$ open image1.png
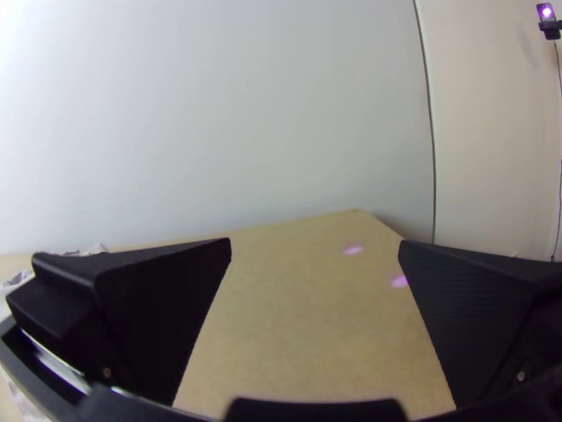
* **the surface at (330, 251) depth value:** 16.5 inches
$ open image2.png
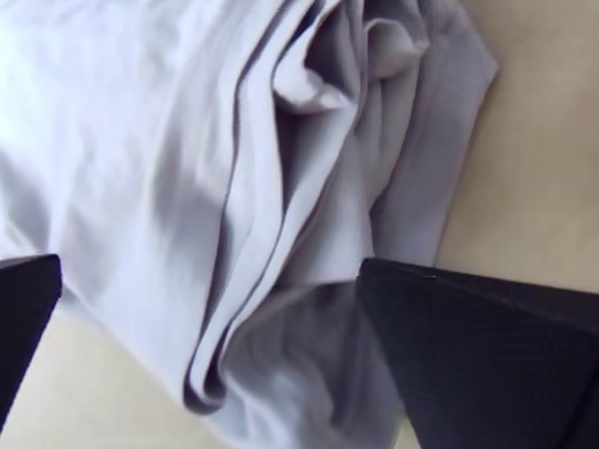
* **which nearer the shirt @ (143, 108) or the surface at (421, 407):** the surface at (421, 407)
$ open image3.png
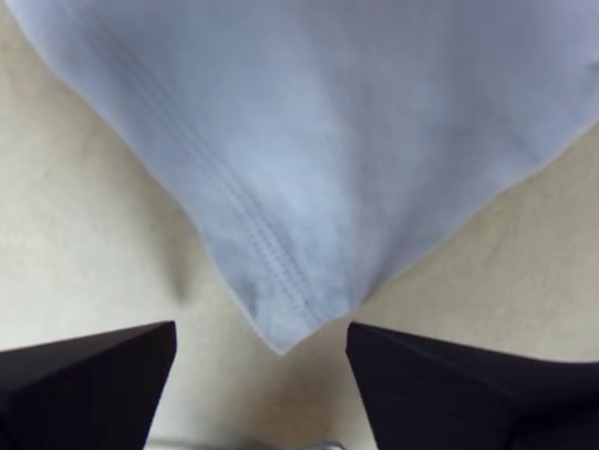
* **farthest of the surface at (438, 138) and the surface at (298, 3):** the surface at (438, 138)
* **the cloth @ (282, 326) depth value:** 5.0 inches
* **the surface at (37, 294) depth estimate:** 4.3 inches
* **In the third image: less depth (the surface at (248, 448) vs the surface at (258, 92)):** the surface at (258, 92)
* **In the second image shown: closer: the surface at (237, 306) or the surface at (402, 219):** the surface at (237, 306)
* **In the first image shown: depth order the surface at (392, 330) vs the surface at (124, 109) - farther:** the surface at (124, 109)
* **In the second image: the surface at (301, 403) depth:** 6.3 inches
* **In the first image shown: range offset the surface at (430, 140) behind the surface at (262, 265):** 8.1 inches
